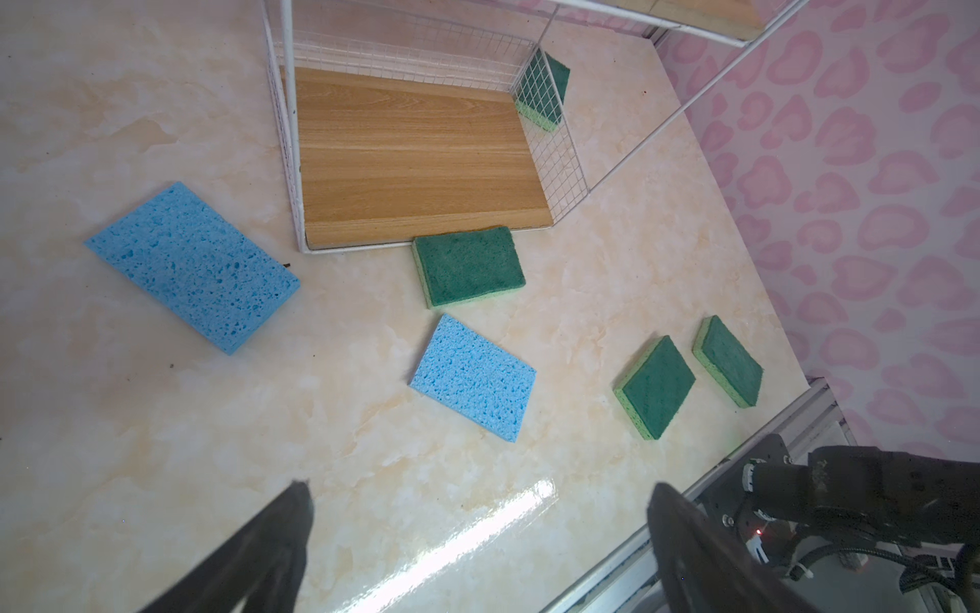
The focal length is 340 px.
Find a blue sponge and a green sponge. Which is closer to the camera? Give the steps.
Blue sponge: at (171, 245), depth ≈ 26.7 cm
Green sponge: at (723, 356), depth ≈ 49.8 cm
Depths: 26.7 < 49.8
Closer to the camera: blue sponge
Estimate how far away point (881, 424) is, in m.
0.58
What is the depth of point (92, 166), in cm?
27.3
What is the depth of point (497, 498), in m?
0.33
